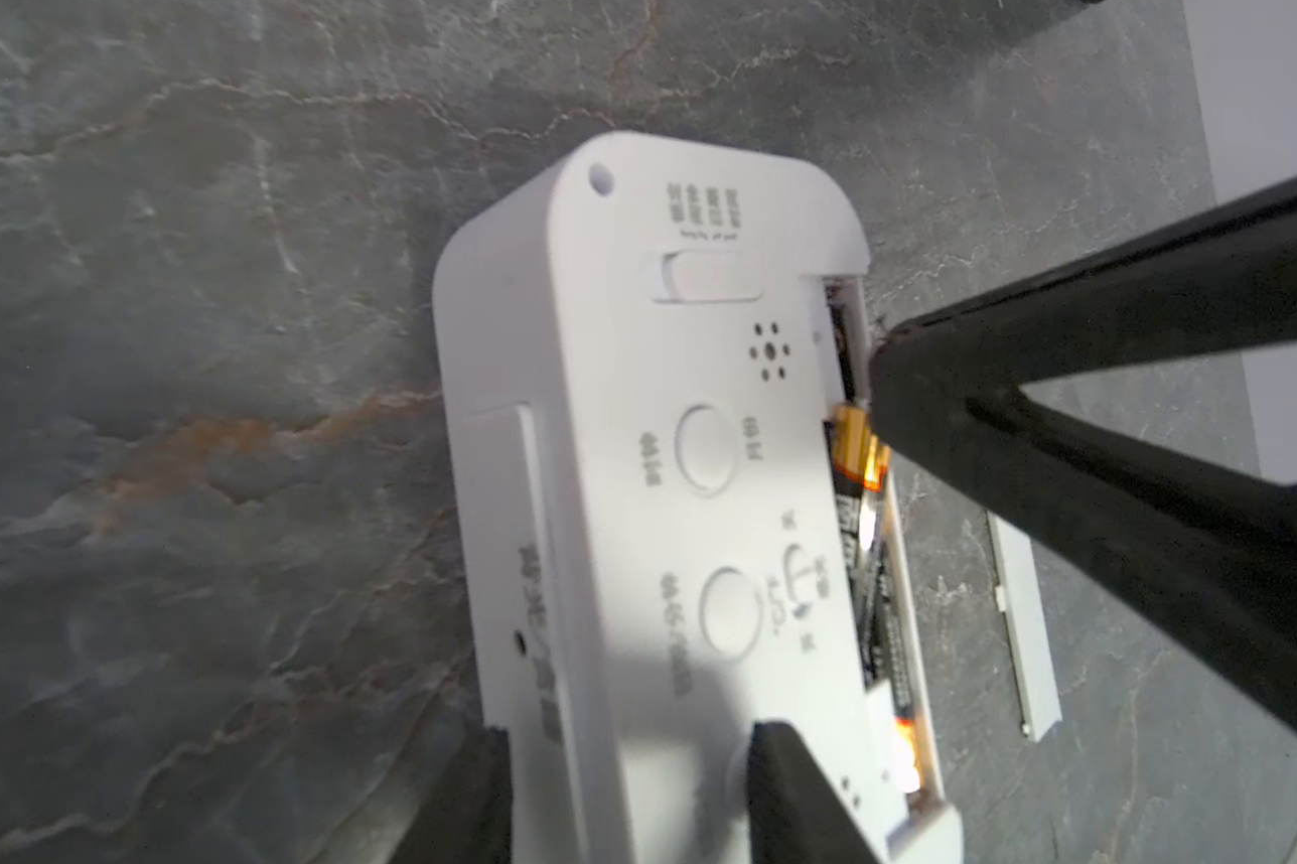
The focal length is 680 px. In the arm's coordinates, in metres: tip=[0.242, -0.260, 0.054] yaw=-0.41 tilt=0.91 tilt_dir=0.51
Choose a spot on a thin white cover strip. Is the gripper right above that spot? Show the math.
Thin white cover strip: at (1021, 621)
Spot straight below the gripper: (614, 766)
Error right in the image ≈ 0.206 m
Error up in the image ≈ 0.001 m
Image right, in the arm's axes = (cos(yaw), sin(yaw)) = (cos(-0.41), sin(-0.41)) = (0.917, -0.399)
Image up, in the arm's axes = (-sin(yaw), cos(yaw)) = (0.399, 0.917)
Move = error right × image right + error up × image up = 0.206 × (0.917, -0.399) + 0.001 × (0.399, 0.917) = (0.189, -0.081) m
New position = tip + move = (0.242, -0.260) + (0.189, -0.081) = (0.431, -0.341) m
Length of the move = √(0.189² + (-0.081)²) = 0.206 m
Lined up (within 0.02 m)? 0.206 ≥ 0.02, so no
